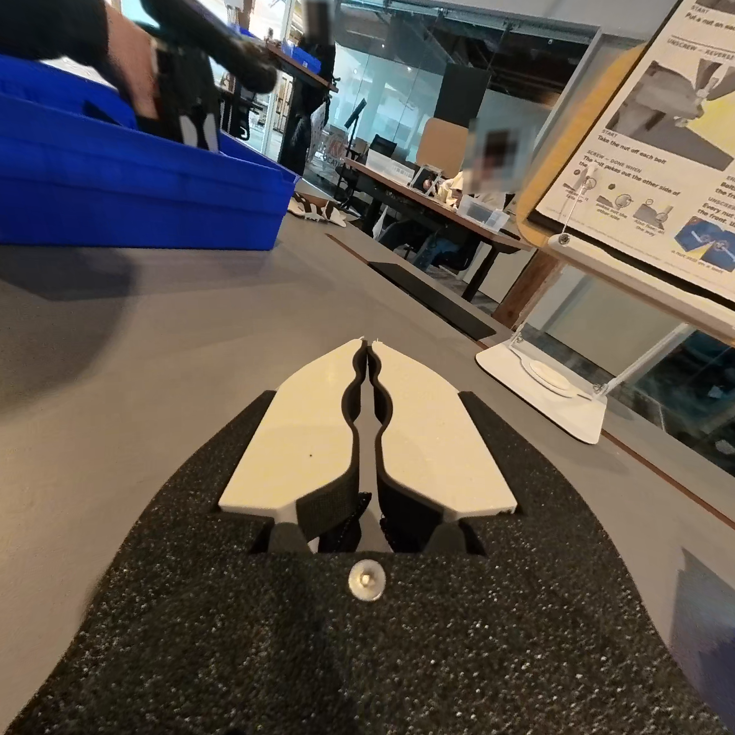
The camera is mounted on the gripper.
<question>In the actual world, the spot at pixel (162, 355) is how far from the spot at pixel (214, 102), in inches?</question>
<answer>Straight line: 13.4in.</answer>
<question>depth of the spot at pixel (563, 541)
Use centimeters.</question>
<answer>The depth is 5.7cm.</answer>
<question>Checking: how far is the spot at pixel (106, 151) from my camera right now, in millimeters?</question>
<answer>Depth: 239mm.</answer>
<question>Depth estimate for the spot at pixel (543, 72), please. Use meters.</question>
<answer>That's 3.161m.</answer>
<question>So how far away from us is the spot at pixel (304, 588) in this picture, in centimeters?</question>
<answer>4.7cm from the camera.</answer>
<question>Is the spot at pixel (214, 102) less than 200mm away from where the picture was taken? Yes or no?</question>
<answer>No</answer>
